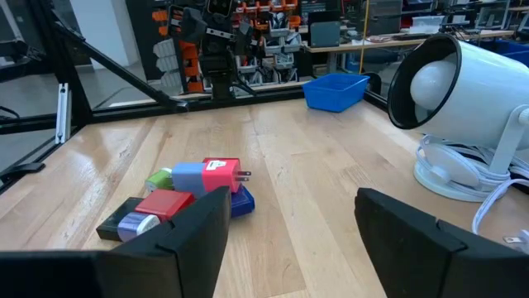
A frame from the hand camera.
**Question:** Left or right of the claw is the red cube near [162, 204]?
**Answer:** Left

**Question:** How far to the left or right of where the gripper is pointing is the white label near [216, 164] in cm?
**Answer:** Left by 7.4 cm

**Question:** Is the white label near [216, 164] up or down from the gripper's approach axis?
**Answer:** Down

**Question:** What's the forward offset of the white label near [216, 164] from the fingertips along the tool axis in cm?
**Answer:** 21.7 cm

